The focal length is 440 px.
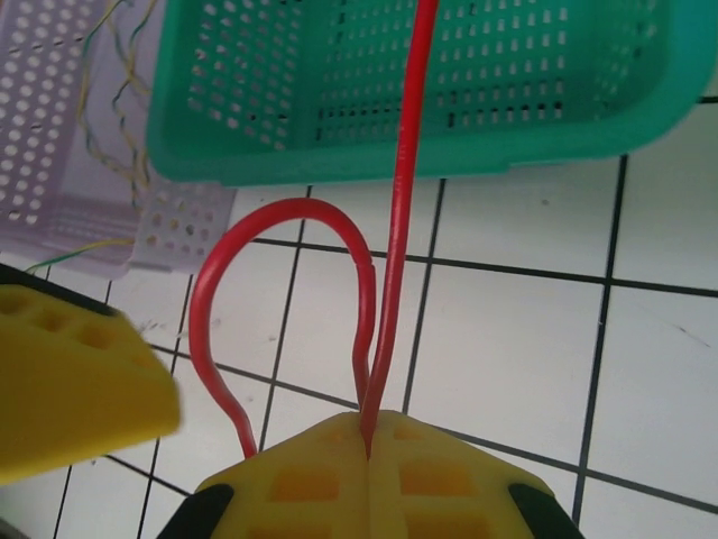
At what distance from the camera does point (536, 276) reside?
25.1 cm

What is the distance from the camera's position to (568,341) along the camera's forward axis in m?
0.24

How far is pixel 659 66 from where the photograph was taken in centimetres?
14.9

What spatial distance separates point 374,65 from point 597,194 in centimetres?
17.4

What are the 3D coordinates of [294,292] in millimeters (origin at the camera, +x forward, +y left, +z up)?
(319, 46, -13)

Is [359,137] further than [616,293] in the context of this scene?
Yes

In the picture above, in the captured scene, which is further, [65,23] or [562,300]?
[65,23]

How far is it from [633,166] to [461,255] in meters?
0.10

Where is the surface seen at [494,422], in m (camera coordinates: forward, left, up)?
(0.249, -0.077, -0.084)

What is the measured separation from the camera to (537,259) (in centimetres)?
25.2

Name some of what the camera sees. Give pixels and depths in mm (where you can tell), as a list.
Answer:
- teal basket [449, 102]: 285 mm
- red cable [395, 225]

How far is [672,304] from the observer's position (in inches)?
8.72

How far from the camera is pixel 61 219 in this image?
44.9cm

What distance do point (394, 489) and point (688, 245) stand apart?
23.2cm

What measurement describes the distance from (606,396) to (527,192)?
12.0 centimetres

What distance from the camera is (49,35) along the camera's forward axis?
43.4 centimetres

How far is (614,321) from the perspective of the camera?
23.2cm
